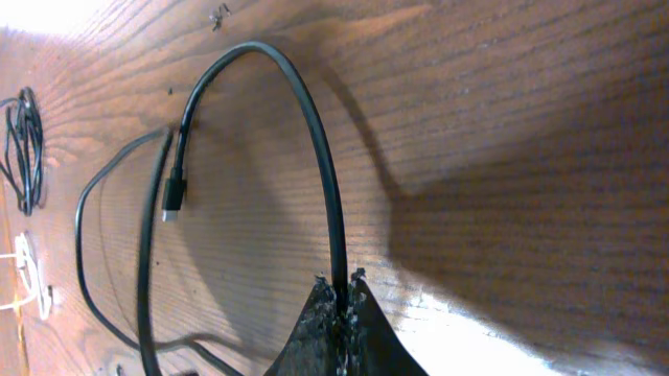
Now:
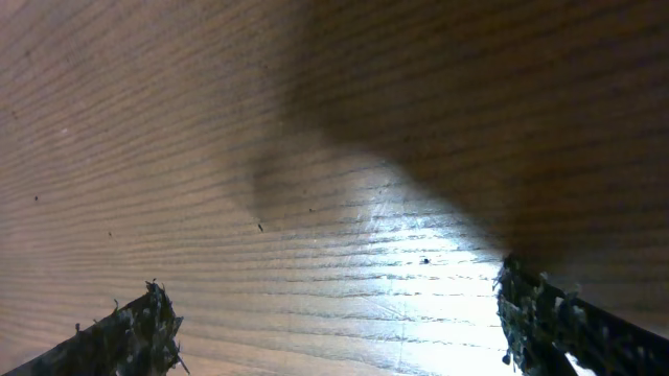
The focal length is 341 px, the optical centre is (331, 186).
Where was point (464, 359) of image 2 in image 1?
out of view
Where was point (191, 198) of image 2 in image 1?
[259, 294]
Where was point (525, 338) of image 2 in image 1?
on the gripper
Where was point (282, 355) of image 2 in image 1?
out of view
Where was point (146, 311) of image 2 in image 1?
on the gripper
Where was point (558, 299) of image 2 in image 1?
on the gripper
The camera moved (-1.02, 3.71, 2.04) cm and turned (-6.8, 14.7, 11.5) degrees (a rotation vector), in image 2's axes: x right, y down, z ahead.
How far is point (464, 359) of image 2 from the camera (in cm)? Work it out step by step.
In image 1: out of view, so can't triangulate
Depth ≈ 10.5 cm
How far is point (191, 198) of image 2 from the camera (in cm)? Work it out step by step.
In image 1: (259, 294)
Lens distortion: small
Corrected for the turn = (259, 294) rotated by (6.8, -14.7, -11.5) degrees = (186, 280)
Shift in y = 280 - 198 = 82 px
Pixels from centre = 280 - 186 = 94 px
Depth = (focal length * move down - pixels from centre * move ahead) / shift = (341 * 3.71 - 94 * 2.04) / 82 = (1265.11 - 191.76) / 82 = 1073.35 / 82 = 13.1 cm
